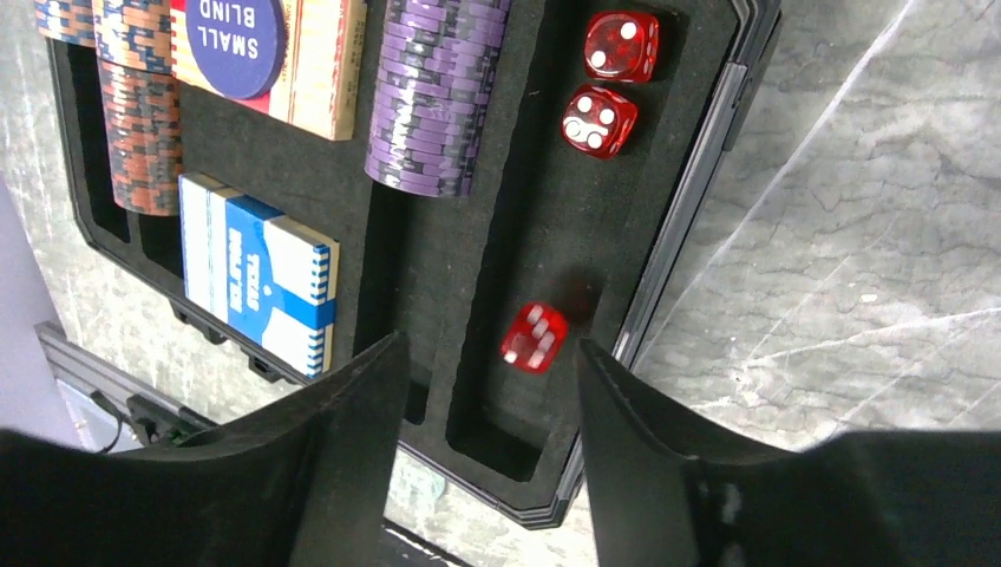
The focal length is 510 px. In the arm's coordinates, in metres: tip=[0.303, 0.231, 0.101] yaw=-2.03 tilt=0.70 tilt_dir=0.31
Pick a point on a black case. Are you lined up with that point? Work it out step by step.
Black case: pixel (564, 233)
Where the gripper would land if it went straight down: (566, 285)
Offset right in the image: about -0.002 m
Offset up in the image: about 0.020 m
Image right, in the arm's axes = (cos(yaw), sin(yaw)) = (cos(-2.03), sin(-2.03)) = (-0.443, -0.896)
Image up, in the arm's axes = (-sin(yaw), cos(yaw)) = (0.896, -0.443)
Move = offset right * image right + offset up * image up = -0.002 * (-0.443, -0.896) + 0.020 * (0.896, -0.443) = (0.019, -0.007) m
New position = tip + move = (0.303, 0.231) + (0.019, -0.007) = (0.322, 0.224) m
Distance to move = sqrt(0.019^2 + (-0.007)^2) = 0.02025 m
Lined up (within 0.02 m)? 0.02025 >= 0.02, so no
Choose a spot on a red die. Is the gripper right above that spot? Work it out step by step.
Red die: pixel (623, 32)
Where the gripper would land if it went straight down: (566, 285)
Offset right in the image: about 0.020 m
Offset up in the image: about 0.084 m
Image right, in the arm's axes = (cos(yaw), sin(yaw)) = (cos(-2.03), sin(-2.03)) = (-0.443, -0.896)
Image up, in the arm's axes = (-sin(yaw), cos(yaw)) = (0.896, -0.443)
Move = offset right * image right + offset up * image up = 0.020 * (-0.443, -0.896) + 0.084 * (0.896, -0.443) = (0.066, -0.055) m
New position = tip + move = (0.303, 0.231) + (0.066, -0.055) = (0.369, 0.176) m
Distance to move = sqrt(0.066^2 + (-0.055)^2) = 0.086 m
Lined up (within 0.02 m)? 0.086 >= 0.02, so no
